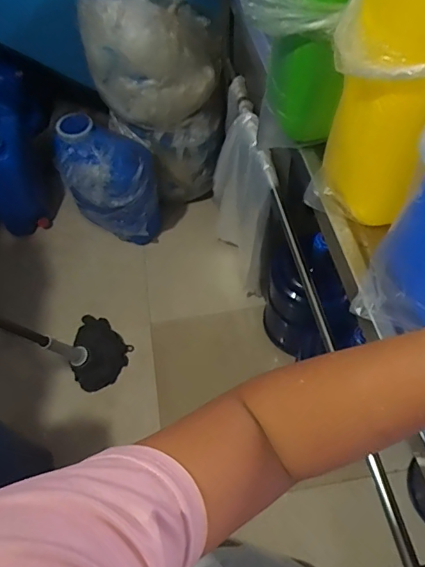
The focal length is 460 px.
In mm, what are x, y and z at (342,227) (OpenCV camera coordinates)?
(199, -86, 708)

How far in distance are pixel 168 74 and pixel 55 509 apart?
1.260m

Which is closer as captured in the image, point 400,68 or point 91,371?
point 400,68

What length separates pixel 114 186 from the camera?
1.385 meters

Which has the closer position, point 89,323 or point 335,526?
point 335,526

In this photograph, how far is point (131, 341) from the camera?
4.890ft

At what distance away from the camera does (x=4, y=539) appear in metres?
0.187

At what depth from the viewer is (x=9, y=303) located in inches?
61.15

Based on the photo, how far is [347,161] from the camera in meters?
0.651

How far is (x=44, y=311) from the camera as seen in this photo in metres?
1.528

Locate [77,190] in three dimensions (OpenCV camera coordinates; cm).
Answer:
(-42.5, -29.3, 146.2)

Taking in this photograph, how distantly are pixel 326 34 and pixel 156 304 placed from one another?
105.5cm

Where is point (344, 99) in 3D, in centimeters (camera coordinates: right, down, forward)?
(17.5, -24.5, 61.2)

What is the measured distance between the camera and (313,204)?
0.739m

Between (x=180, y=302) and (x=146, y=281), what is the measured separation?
149mm

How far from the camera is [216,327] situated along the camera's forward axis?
157.8cm

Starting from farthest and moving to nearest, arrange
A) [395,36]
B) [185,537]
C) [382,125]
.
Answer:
[382,125], [395,36], [185,537]

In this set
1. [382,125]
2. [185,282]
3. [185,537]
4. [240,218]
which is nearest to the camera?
[185,537]

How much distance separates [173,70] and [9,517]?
1.272 meters

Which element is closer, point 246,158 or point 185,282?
point 246,158

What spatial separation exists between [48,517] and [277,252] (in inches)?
42.80

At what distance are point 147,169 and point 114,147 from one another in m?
0.114

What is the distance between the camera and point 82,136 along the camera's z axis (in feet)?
4.578
